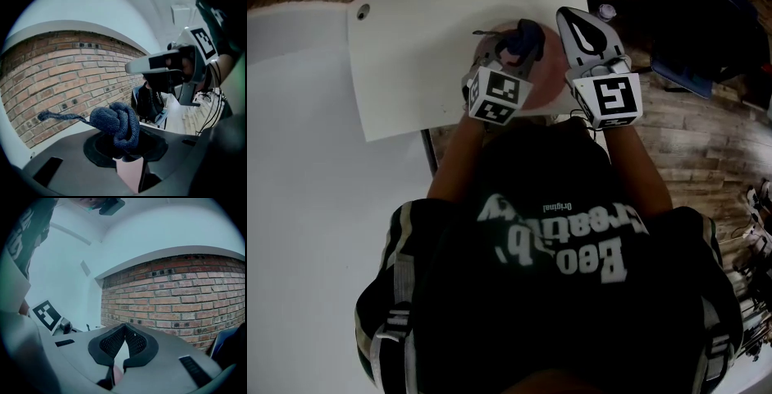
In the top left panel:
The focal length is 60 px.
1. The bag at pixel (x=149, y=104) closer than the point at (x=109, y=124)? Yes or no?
no
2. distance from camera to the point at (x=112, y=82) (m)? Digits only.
0.562
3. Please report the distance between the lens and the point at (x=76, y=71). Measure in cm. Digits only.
31.2
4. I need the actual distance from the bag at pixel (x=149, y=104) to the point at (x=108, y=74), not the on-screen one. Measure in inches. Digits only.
22.3
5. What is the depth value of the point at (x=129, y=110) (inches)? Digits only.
3.2
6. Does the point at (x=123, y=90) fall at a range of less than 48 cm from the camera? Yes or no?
no
